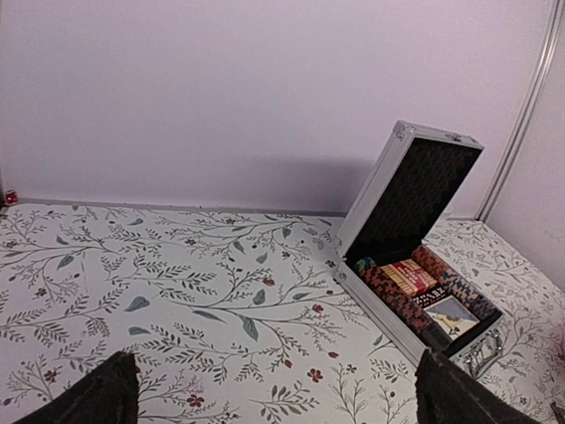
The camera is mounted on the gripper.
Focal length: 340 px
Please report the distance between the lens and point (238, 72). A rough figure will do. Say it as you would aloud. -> Four hundred ninety-one millimetres
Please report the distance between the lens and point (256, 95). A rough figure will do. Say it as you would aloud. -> Five hundred twenty millimetres
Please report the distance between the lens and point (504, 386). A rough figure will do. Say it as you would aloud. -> Three hundred forty-nine millimetres
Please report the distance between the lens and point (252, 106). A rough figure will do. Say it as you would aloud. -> Five hundred twenty-eight millimetres
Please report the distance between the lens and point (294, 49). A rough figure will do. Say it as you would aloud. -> Four hundred ninety-eight millimetres
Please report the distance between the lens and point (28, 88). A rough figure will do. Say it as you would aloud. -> Three hundred eighty-four millimetres
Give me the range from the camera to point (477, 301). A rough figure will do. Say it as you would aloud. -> Four hundred forty-nine millimetres
